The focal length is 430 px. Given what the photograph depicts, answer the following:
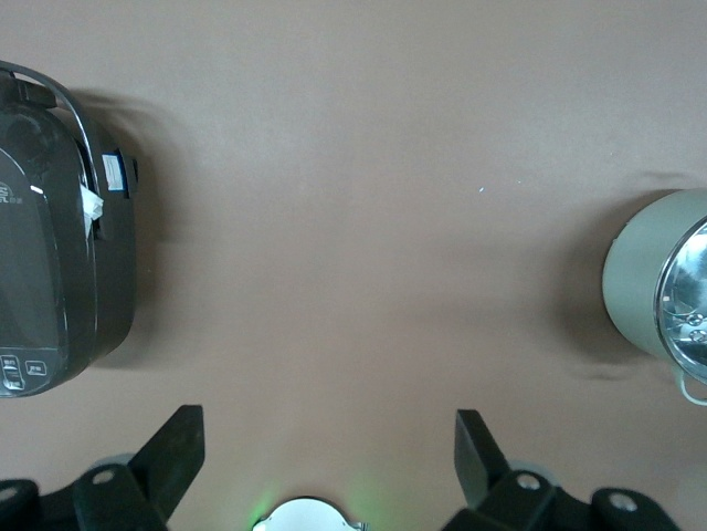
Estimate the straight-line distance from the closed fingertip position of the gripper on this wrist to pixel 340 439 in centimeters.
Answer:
58.6

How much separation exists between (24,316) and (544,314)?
0.684 m

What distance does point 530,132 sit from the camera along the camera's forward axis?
60.5 cm

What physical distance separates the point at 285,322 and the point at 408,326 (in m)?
0.191

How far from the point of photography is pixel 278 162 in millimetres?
619

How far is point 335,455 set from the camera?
2.342 ft

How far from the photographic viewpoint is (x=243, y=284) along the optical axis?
657 millimetres

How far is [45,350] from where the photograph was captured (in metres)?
0.483

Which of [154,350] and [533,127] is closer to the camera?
[533,127]

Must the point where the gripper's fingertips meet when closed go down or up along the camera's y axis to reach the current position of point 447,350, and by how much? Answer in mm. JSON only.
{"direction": "down", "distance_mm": 63}

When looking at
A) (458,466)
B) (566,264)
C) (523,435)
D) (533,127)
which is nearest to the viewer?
(458,466)

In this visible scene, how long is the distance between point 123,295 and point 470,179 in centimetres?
50.9

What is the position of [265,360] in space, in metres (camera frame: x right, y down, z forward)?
(-0.145, 0.143, 0.681)

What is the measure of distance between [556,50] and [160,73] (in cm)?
55.0

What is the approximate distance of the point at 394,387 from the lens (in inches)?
27.05

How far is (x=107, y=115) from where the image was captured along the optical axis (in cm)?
60.9

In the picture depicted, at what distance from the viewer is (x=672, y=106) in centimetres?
59.4

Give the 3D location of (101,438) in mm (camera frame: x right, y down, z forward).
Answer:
(-432, 284, 716)

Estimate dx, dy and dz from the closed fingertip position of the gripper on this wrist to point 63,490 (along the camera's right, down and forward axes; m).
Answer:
(-0.062, -0.008, -0.060)

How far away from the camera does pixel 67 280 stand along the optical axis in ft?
1.553

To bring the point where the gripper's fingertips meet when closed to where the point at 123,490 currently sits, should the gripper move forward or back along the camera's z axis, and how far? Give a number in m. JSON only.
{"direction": "back", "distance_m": 0.066}

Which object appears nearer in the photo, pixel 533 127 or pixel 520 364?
pixel 533 127

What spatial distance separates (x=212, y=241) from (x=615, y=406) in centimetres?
69.1

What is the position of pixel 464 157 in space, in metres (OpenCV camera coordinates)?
(0.154, -0.161, 0.613)

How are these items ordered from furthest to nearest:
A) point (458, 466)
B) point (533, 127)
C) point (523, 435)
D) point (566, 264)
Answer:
1. point (523, 435)
2. point (566, 264)
3. point (533, 127)
4. point (458, 466)

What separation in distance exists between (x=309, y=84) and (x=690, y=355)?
606 millimetres
